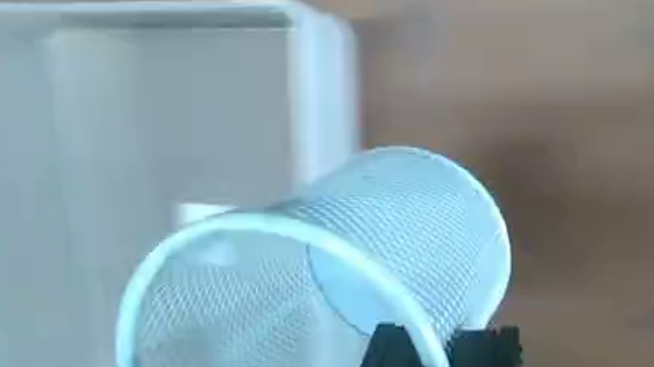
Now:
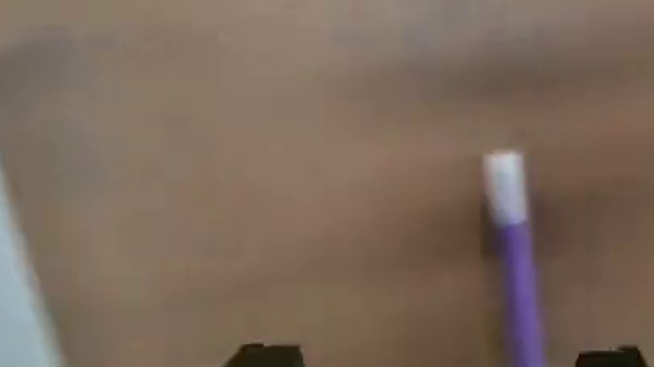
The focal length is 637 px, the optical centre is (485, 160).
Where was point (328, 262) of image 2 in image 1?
[595, 214]
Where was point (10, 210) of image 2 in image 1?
[357, 141]
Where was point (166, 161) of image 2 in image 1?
[487, 118]
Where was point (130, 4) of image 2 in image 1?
out of view
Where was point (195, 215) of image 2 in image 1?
[499, 163]
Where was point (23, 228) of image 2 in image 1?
[364, 156]
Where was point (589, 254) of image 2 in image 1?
out of view
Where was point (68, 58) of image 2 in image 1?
[430, 31]
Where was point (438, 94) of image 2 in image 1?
out of view
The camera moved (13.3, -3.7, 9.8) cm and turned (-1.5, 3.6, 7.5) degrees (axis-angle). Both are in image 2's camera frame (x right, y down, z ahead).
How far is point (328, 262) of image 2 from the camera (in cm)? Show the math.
In image 1: (595, 214)
Lens distortion: small
With the camera's turn undone = (595, 214) rotated by (1.5, -3.6, -7.5) degrees = (559, 185)
Disparity in x = 559 - 328 = 231 px
Pixels from centre = 559 - 485 = 74 px
Depth = (focal length × move right - pixels from centre × move ahead) / disparity = (637 × 13.3 - 74 × 9.8) / 231 = (8472.1 - 725.2) / 231 = 7746.9 / 231 = 33.5 cm
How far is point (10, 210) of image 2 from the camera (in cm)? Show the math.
In image 1: (357, 141)
Lens distortion: small
With the camera's turn undone = (357, 141) rotated by (1.5, -3.6, -7.5) degrees = (312, 144)
Disparity in x = 312 - 10 = 302 px
Pixels from centre = 312 - 485 = -173 px
Depth = (focal length × move right - pixels from centre × move ahead) / disparity = (637 × 13.3 - (-173) × 9.8) / 302 = (8472.1 - (-1695.4)) / 302 = 10167.5 / 302 = 33.7 cm
